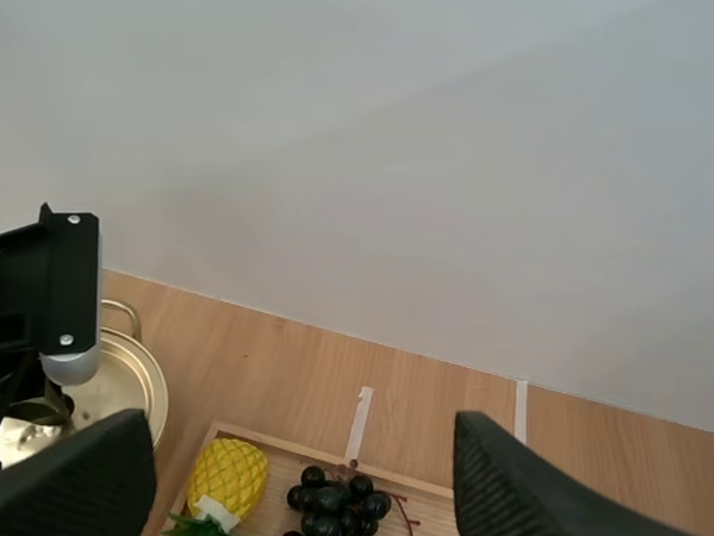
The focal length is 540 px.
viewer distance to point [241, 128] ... 437 mm
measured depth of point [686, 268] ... 433 mm
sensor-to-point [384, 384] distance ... 568 mm
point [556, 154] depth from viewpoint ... 390 mm
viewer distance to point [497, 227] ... 449 mm
